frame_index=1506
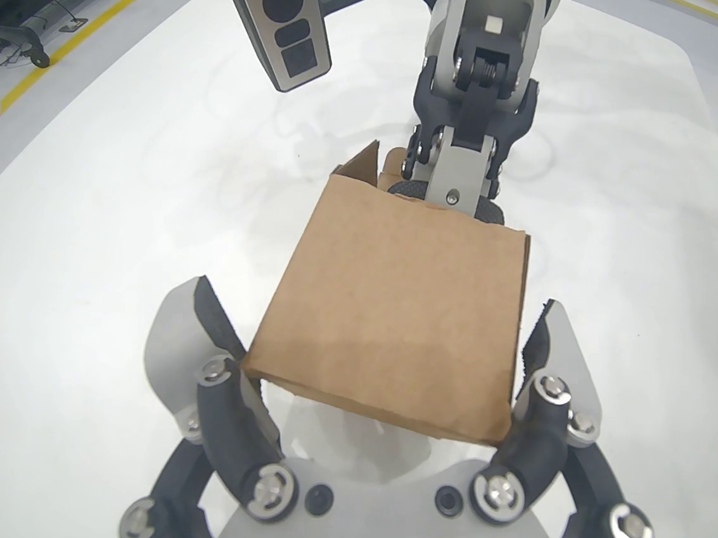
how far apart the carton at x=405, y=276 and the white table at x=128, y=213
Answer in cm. 20.8 cm.
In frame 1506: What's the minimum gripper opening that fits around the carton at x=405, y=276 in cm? 8.3 cm.
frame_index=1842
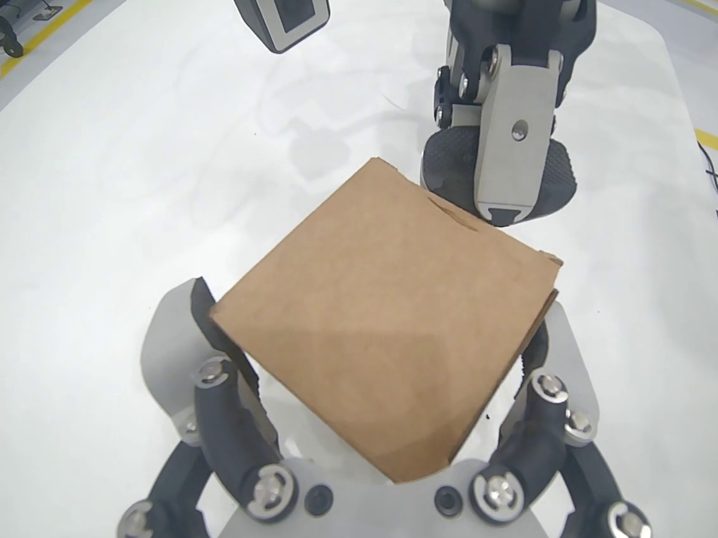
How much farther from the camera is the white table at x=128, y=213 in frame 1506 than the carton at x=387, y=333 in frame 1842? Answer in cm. 10.6 cm.
